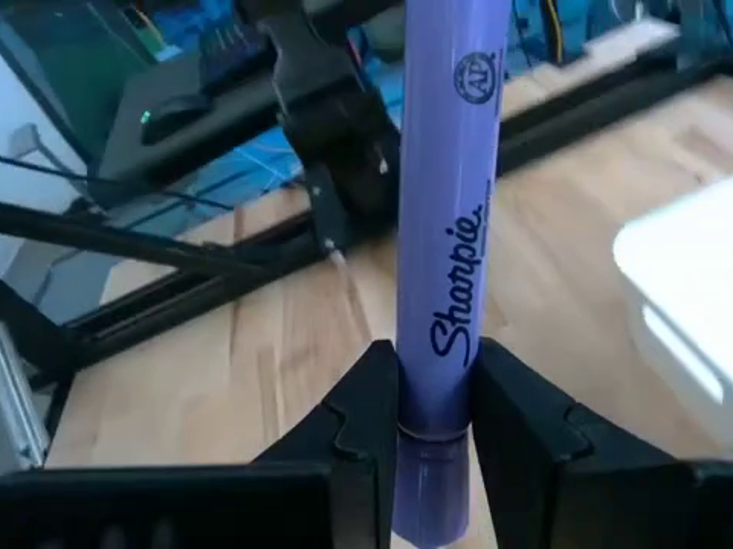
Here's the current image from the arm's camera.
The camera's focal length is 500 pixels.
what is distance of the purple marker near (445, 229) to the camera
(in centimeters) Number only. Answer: 8.2
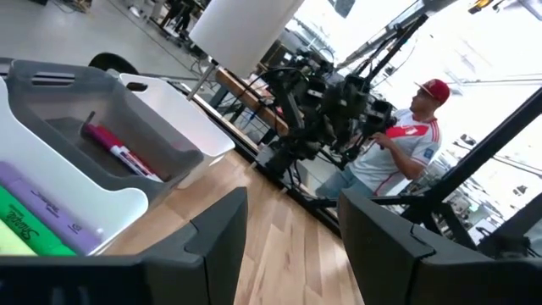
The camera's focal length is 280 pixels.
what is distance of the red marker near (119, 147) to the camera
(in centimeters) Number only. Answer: 39.3
